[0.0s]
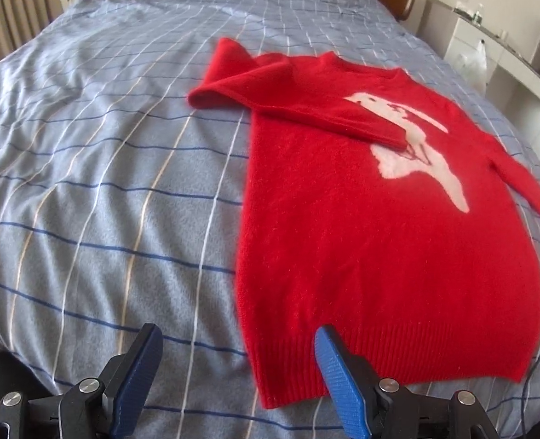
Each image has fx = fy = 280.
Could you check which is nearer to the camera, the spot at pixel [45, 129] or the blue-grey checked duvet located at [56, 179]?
the blue-grey checked duvet located at [56, 179]

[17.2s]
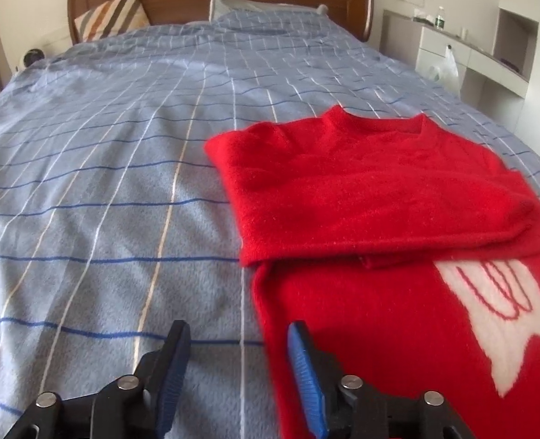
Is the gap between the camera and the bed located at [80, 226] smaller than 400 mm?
yes

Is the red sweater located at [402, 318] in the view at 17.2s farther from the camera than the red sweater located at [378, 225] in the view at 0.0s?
no

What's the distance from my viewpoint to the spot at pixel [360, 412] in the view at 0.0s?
about 64 mm

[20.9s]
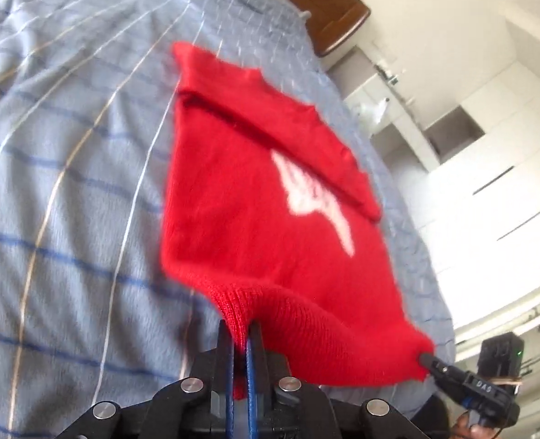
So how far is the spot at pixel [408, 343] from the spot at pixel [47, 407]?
about 329 mm

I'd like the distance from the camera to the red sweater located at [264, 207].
about 239 mm

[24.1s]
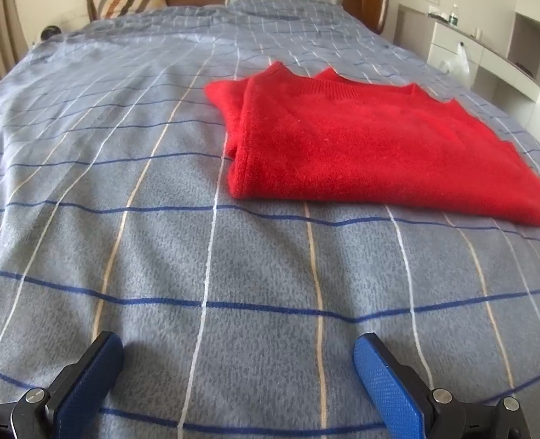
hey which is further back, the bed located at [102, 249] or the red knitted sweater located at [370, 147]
the red knitted sweater

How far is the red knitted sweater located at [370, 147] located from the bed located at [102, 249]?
about 163 mm

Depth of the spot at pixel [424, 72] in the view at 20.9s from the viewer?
about 1968 mm

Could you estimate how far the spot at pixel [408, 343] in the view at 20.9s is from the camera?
about 268 mm

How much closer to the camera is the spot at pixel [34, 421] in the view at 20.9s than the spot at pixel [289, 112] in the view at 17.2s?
249 mm

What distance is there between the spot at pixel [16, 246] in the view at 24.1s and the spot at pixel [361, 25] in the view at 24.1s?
about 1439 mm

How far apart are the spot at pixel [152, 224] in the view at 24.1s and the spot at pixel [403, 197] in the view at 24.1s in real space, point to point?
about 137 mm

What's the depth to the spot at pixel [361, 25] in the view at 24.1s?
about 1046 mm

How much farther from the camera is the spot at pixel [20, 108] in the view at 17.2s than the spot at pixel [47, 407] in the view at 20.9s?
357 mm

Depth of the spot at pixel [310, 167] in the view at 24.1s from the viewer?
about 151 mm

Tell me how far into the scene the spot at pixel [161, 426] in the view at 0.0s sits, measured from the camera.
about 140 mm

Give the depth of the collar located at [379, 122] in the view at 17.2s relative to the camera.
about 325 mm

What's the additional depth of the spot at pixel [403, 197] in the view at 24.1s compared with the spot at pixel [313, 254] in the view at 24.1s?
about 29 mm

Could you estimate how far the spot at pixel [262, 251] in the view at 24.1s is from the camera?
about 123 mm

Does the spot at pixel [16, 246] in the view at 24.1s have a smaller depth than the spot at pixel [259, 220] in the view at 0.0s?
yes

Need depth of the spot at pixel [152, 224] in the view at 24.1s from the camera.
about 128 mm

